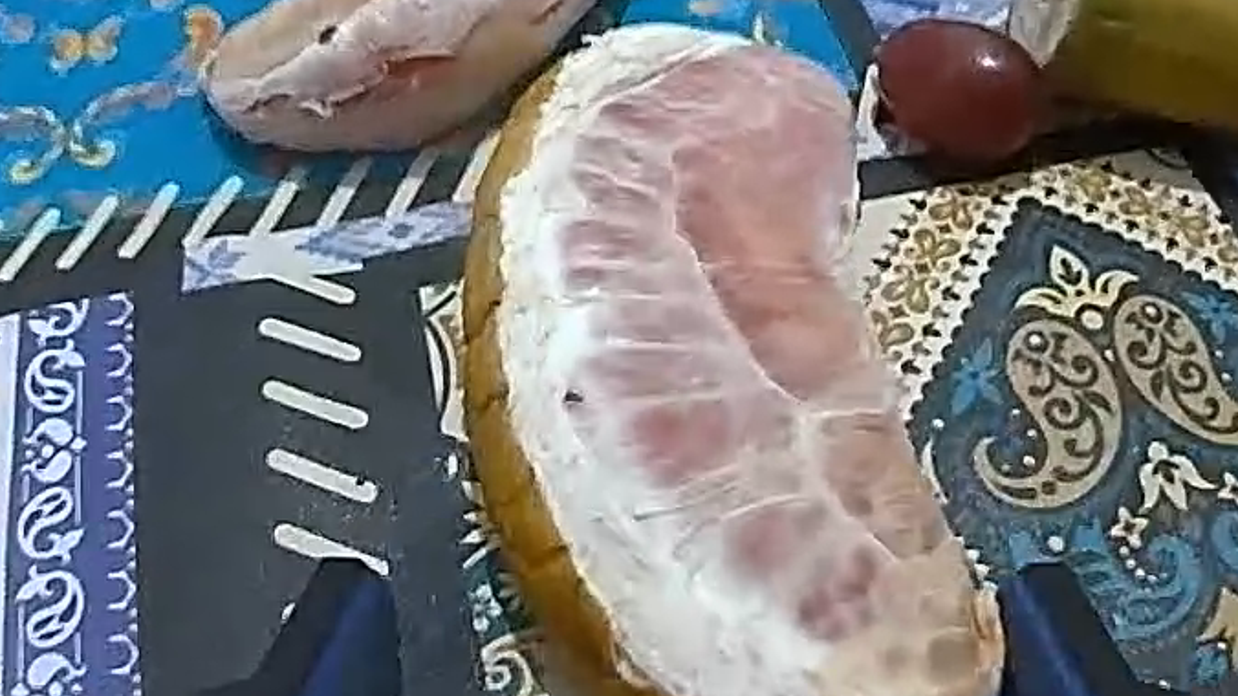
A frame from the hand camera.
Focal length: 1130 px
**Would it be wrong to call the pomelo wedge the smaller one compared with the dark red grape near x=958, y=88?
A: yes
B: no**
A: yes

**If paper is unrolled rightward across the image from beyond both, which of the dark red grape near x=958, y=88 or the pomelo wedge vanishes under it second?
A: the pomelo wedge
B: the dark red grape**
B: the dark red grape

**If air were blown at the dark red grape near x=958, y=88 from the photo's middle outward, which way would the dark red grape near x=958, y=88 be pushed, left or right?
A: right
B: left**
A: right

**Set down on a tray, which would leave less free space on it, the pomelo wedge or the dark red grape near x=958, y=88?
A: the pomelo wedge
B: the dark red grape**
A: the pomelo wedge

